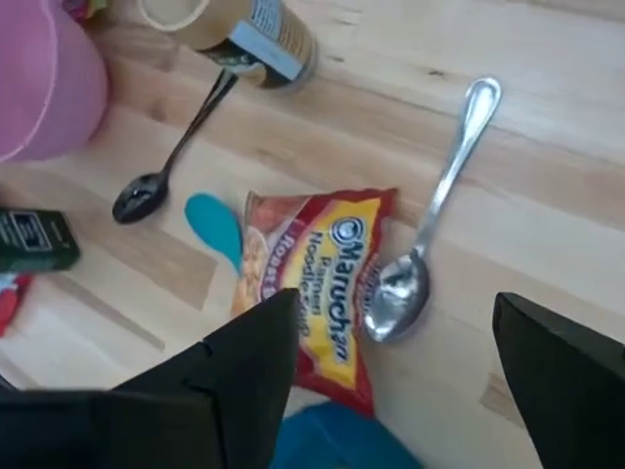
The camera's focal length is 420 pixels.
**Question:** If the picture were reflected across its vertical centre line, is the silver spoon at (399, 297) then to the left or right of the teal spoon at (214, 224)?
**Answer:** Left

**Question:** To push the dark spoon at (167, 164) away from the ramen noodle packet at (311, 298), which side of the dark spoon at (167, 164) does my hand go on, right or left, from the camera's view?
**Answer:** Right

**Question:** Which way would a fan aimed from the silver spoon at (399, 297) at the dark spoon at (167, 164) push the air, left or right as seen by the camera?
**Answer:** Left

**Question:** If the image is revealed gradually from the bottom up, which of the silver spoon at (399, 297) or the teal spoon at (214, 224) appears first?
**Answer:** The silver spoon

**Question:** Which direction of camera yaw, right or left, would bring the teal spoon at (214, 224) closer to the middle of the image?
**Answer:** Left

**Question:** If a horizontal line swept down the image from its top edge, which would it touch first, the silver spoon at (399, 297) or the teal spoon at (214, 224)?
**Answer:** The teal spoon

